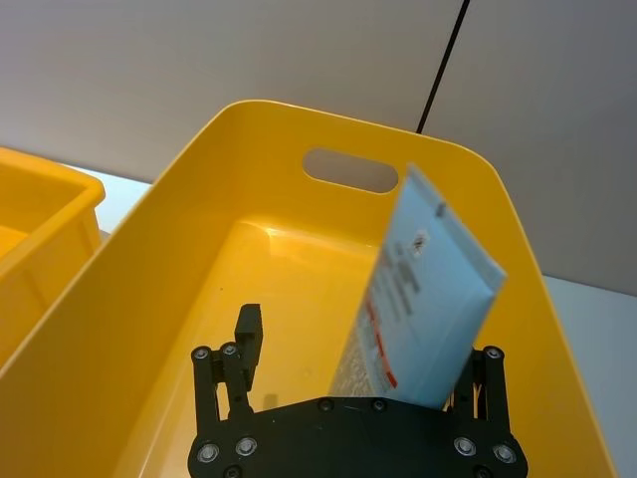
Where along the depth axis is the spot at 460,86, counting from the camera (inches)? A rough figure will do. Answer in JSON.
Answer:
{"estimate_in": 11}
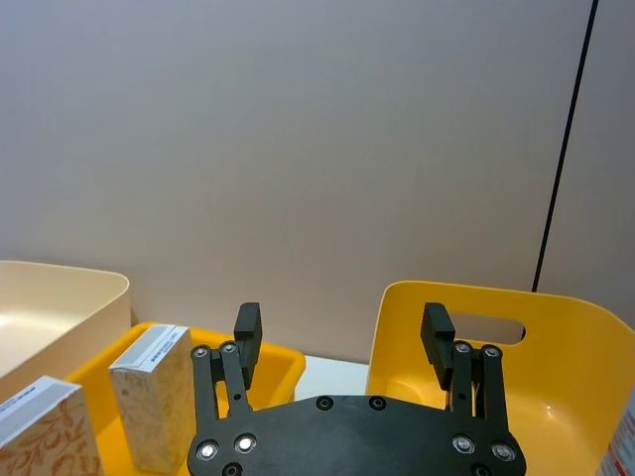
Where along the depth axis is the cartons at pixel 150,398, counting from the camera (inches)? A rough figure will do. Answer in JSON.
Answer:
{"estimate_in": 11}
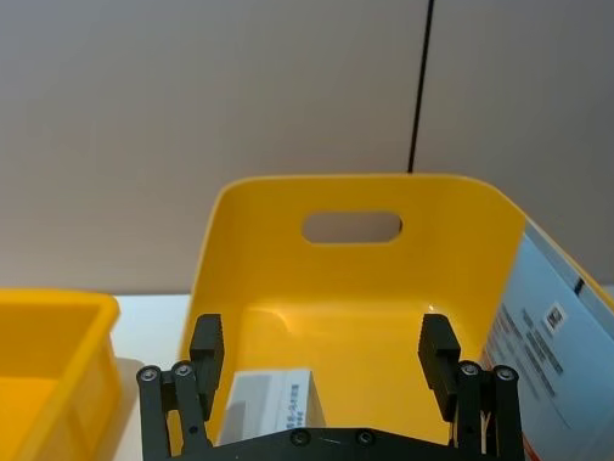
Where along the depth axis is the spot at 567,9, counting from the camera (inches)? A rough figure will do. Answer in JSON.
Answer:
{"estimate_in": 13}
